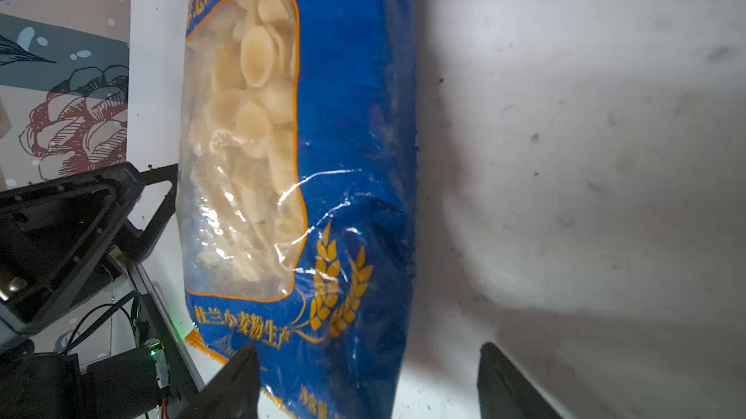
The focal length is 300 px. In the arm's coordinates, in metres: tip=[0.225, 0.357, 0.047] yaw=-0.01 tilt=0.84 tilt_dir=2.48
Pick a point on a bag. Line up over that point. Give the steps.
Bag: pixel (350, 106)
Where the gripper would land: (371, 358)
Error right in the image ≈ -0.005 m
Error up in the image ≈ 0.074 m
Image right, in the arm's axes = (cos(yaw), sin(yaw)) = (cos(-0.01), sin(-0.01)) = (1.000, -0.010)
Image up, in the arm's axes = (-sin(yaw), cos(yaw)) = (0.010, 1.000)
Move = error right × image right + error up × image up = -0.005 × (1.000, -0.010) + 0.074 × (0.010, 1.000) = (-0.004, 0.074) m
New position = tip + move = (0.225, 0.357) + (-0.004, 0.074) = (0.221, 0.431) m
Distance to move = √((-0.004)² + 0.074²) = 0.074 m
Lined up before moving (within 0.02 m)? 0.074 ≥ 0.02, so no
